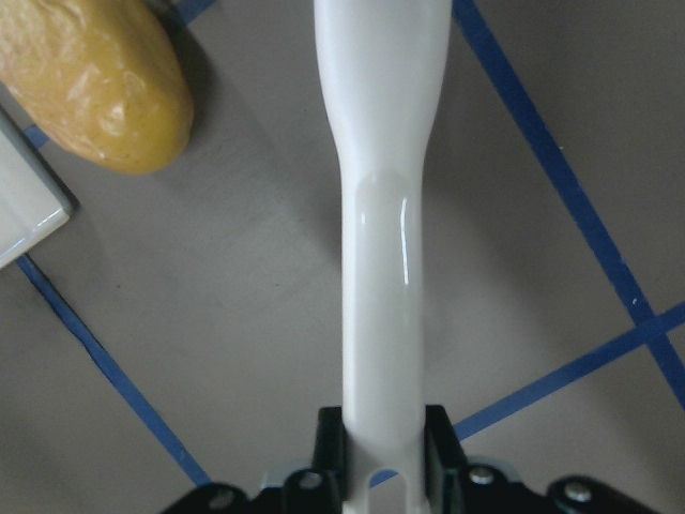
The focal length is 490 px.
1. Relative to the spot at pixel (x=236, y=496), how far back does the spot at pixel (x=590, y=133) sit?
0.109m
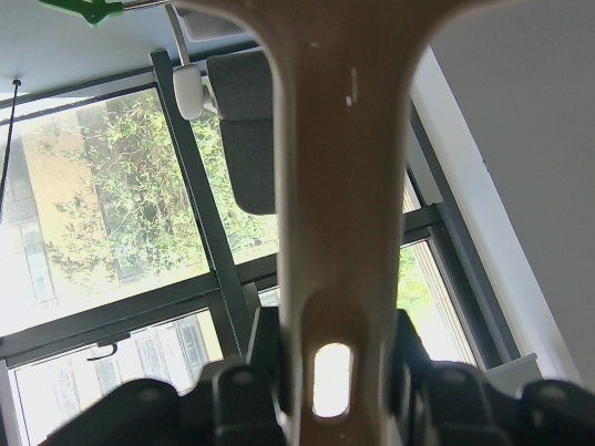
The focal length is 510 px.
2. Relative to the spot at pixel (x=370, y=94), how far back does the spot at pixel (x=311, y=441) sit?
0.023m
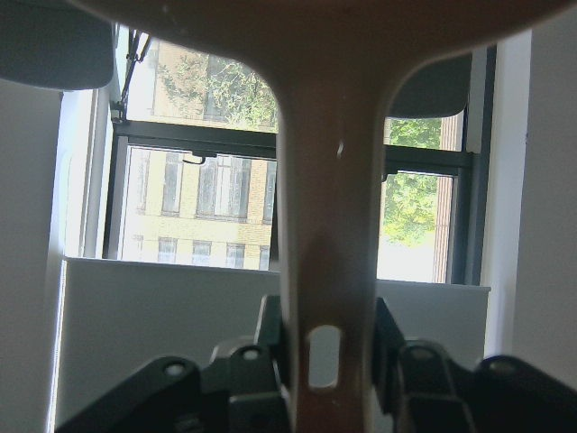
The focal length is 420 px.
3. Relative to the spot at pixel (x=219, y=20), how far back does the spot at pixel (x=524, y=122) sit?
1.494m
